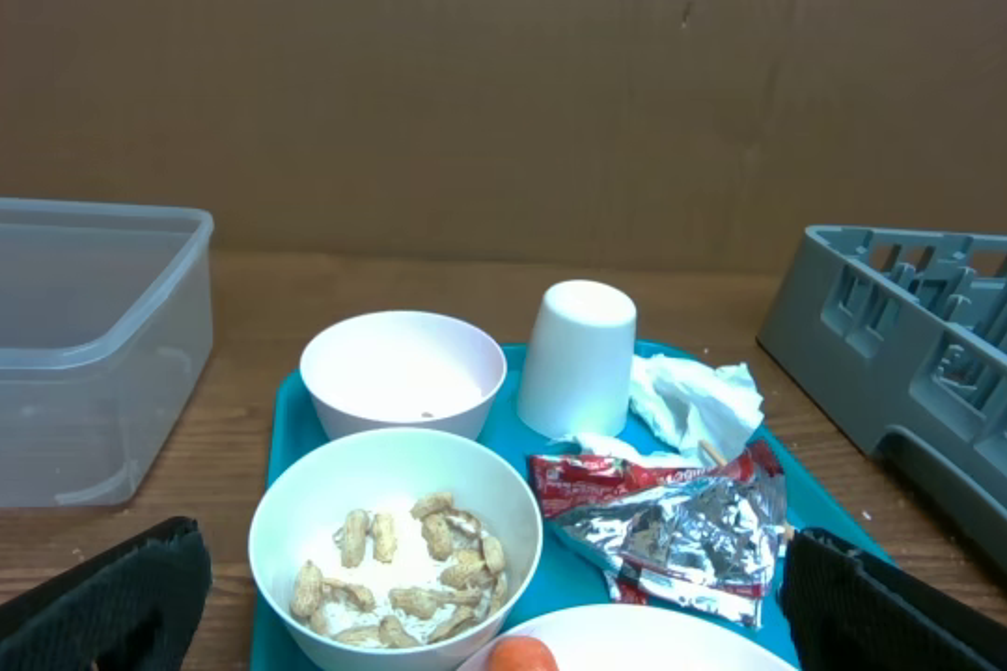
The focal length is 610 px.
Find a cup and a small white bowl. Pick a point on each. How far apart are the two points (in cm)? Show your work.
Cup: pixel (573, 401), depth ≈ 36.4 cm
Small white bowl: pixel (403, 369), depth ≈ 40.2 cm
Gap in the image plane ≈ 10.9 cm
Depth gap = 40.2 − 36.4 = 3.8 cm
Total distance = √(gap in the image plane² + depth gap²) = √(10.9² + 3.8²) = 11.5 cm
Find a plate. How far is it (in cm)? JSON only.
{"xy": [610, 634], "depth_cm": 24.5}
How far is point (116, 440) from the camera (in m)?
0.285
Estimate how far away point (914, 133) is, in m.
0.608
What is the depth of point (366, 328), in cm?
39.5
